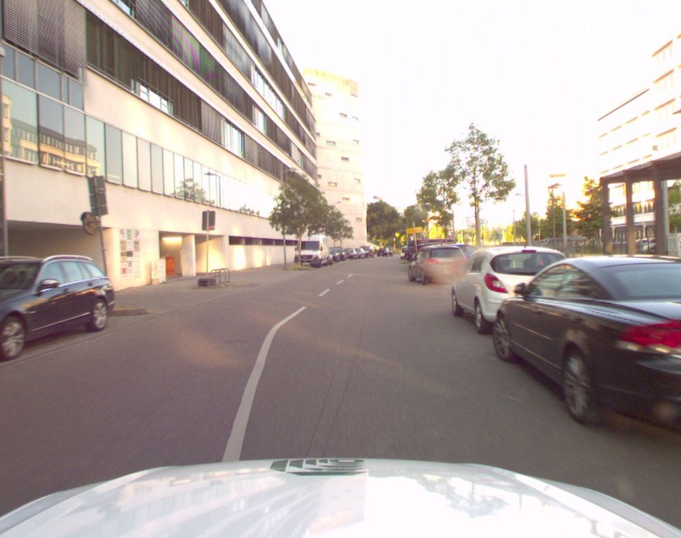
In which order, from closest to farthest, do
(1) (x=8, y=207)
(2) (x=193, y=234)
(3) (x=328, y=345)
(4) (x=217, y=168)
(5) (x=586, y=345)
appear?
(5) (x=586, y=345), (3) (x=328, y=345), (1) (x=8, y=207), (2) (x=193, y=234), (4) (x=217, y=168)

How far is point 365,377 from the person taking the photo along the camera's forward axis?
684 cm

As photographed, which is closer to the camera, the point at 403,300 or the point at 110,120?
the point at 403,300

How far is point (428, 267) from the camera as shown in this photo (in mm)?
21562

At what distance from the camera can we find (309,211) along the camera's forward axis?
39.1m

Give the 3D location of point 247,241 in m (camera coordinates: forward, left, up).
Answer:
(47.54, 7.91, 2.34)

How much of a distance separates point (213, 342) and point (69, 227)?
12088 mm

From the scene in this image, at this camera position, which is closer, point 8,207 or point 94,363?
point 94,363

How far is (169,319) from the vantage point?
499 inches

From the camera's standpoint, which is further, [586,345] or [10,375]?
[10,375]

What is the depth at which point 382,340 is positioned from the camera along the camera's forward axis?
9533 millimetres

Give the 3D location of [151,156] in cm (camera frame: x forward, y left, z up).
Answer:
(2539, 865, 508)

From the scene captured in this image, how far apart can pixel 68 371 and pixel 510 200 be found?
2276 centimetres

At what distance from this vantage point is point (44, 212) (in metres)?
16.9

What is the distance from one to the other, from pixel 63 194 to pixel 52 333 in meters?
10.6

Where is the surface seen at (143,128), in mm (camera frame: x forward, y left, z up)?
(23862, 8512, 5955)

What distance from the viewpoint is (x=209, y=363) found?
769 cm

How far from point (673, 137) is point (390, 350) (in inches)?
2730

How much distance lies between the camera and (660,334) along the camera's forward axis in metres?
4.27

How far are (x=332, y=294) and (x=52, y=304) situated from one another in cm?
1055

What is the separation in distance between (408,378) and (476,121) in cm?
2242

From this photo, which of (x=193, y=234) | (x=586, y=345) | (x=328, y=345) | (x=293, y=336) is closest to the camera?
(x=586, y=345)

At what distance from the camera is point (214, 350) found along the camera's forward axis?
28.7 ft
